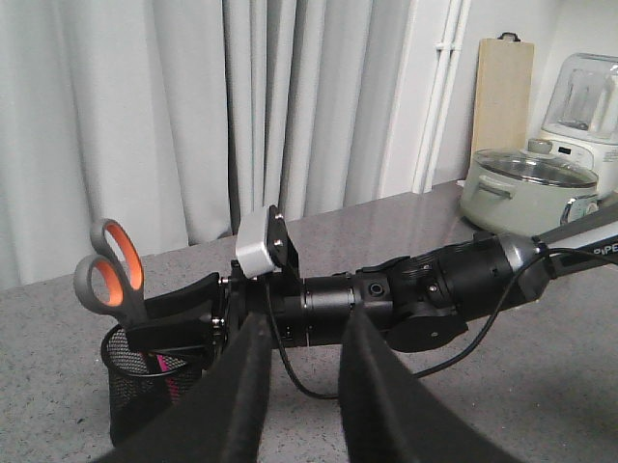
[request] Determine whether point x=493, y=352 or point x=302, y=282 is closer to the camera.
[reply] point x=302, y=282
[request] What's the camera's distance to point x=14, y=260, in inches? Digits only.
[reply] 24.9
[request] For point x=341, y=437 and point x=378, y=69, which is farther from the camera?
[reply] point x=378, y=69
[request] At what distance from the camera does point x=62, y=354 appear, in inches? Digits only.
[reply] 20.6
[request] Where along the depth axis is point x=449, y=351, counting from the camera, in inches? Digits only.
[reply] 23.9
